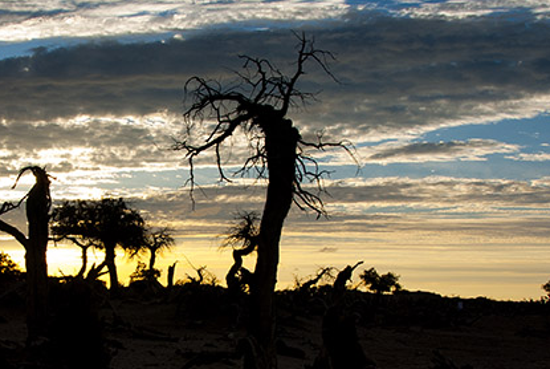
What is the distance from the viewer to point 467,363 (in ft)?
74.3

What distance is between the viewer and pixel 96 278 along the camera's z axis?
1453 centimetres

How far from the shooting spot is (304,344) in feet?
76.8

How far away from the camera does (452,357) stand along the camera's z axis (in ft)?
77.4

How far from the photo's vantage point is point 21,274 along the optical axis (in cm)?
3316

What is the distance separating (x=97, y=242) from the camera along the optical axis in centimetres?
4201

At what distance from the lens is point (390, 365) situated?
21006 millimetres

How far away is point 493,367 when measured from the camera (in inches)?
871
